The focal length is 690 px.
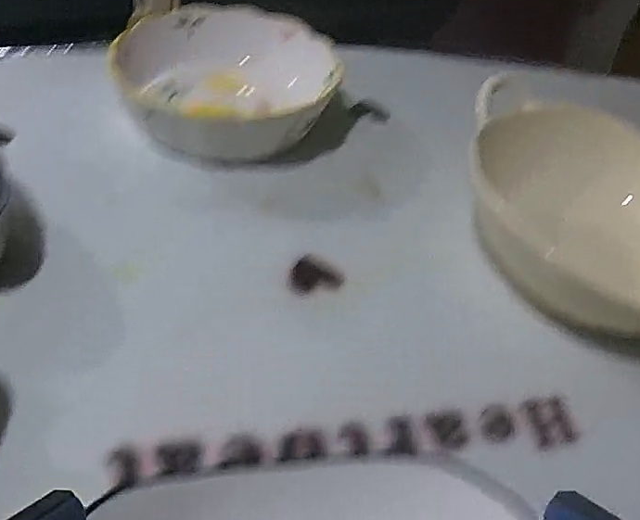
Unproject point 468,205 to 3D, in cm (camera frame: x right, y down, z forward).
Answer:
(9.1, -3.4, 41.7)

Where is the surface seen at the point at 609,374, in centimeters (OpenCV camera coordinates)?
(15.3, 5.8, 33.9)

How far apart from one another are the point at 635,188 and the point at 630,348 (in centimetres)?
11.7

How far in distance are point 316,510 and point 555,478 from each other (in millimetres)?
114

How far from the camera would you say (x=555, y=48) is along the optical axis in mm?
2095

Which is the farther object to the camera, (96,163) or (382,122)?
(382,122)

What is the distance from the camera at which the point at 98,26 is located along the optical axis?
2.680 ft

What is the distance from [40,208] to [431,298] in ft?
0.707

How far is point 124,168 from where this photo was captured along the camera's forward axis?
0.389m

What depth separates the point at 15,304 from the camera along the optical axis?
308 millimetres

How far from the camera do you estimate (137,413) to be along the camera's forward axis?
0.915 ft

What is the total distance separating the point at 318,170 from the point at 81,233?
0.147 metres

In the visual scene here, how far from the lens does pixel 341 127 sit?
0.452 metres

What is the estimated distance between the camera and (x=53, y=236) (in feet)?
1.122

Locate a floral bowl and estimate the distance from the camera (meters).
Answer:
(228,82), 0.465 meters

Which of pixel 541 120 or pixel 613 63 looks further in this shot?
pixel 613 63

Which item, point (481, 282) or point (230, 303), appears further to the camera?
point (481, 282)

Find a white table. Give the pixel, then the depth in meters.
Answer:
(243,328), 0.321 meters

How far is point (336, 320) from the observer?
1.096 feet
